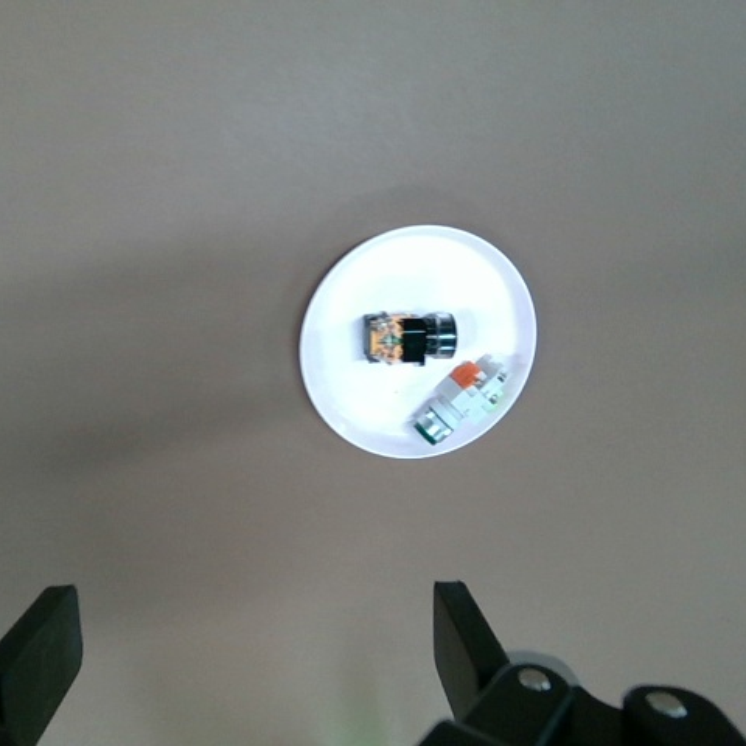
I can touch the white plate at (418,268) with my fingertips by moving 10.8 cm to the right, 10.7 cm up and 31.0 cm forward.
